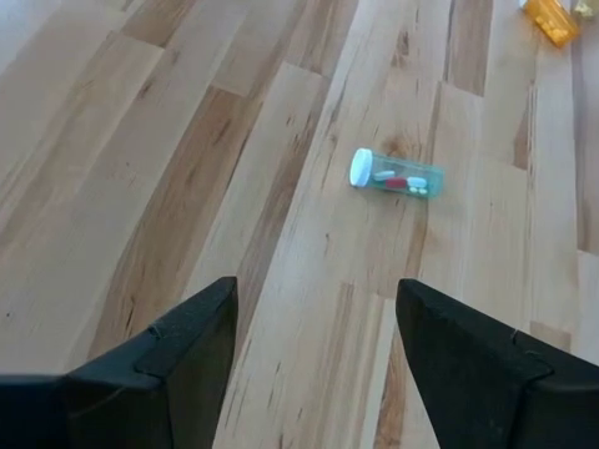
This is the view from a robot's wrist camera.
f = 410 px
If each object's y is its pixel distance from the top edge of the image, which is farther from zero, the yellow bottle at (555, 31) or the white cap at (362, 160)?
=> the white cap
To reach the yellow bottle at (555, 31) from the image centre, should the gripper move away from or towards the image's left edge?
=> away from
To place a cup beside the yellow bottle at (555, 31) on the side away from the white cap at (362, 160), should it go right or left of the yellow bottle at (555, 31) in the image?
=> right
